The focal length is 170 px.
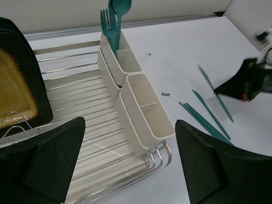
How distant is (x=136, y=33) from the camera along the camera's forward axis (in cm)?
63.0

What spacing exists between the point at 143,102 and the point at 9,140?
11.40 inches

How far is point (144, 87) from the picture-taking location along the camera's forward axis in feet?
1.036

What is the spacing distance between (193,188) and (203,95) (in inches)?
19.39

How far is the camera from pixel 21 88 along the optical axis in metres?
0.278

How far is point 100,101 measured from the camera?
43.9cm

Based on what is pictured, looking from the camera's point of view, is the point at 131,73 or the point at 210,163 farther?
the point at 131,73

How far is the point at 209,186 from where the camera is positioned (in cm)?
7.9

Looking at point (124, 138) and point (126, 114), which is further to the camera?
point (124, 138)

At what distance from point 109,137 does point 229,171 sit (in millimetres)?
355

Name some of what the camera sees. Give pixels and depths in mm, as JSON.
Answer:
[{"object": "cream containers", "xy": [132, 123], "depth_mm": 301}, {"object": "dish rack", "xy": [68, 81], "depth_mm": 443}]

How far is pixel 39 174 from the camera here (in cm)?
8.3

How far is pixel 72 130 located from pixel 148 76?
0.441 meters

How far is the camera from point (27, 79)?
26.7 centimetres

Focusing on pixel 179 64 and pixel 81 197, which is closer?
pixel 81 197

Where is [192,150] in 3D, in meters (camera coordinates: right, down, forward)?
(0.035, 0.030, 0.104)

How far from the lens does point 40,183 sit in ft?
0.275

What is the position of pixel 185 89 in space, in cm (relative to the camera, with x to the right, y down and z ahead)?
(16.2, -4.6, 54.7)
